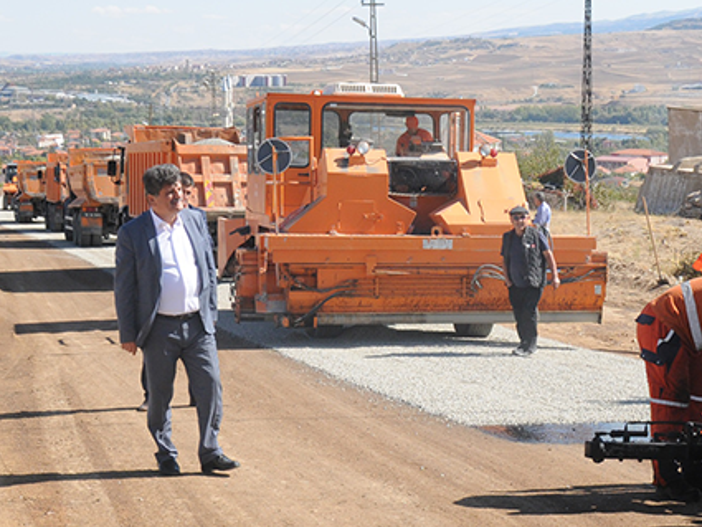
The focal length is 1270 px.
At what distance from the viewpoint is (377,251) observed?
13.9 metres

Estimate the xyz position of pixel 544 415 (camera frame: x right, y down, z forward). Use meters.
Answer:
(1.47, 1.16, 9.58)

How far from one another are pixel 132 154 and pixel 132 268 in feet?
69.5

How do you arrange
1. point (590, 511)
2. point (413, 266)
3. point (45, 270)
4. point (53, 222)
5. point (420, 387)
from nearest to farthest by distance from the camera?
1. point (590, 511)
2. point (420, 387)
3. point (413, 266)
4. point (45, 270)
5. point (53, 222)

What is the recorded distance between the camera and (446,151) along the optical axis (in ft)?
51.9

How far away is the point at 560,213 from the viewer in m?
37.0

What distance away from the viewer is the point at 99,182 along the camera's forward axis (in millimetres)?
33089

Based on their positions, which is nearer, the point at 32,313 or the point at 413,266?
the point at 413,266

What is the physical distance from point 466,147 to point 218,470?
8804 mm

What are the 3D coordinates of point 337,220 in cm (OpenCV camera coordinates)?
(-15, -50, 1477)

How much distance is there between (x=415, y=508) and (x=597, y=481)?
122 cm

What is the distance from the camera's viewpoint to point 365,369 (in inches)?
475

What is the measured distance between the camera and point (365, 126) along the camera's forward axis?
51.2 feet

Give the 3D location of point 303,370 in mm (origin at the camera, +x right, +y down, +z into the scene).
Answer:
(-448, 1017, 12123)

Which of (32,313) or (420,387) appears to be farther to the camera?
(32,313)

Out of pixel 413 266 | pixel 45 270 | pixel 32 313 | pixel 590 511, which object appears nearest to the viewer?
pixel 590 511

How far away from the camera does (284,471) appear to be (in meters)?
7.77

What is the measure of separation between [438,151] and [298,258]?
287 cm

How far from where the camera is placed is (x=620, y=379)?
1125cm

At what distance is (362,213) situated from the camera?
48.4ft

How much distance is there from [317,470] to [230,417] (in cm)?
201

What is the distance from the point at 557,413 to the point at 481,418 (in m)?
0.63
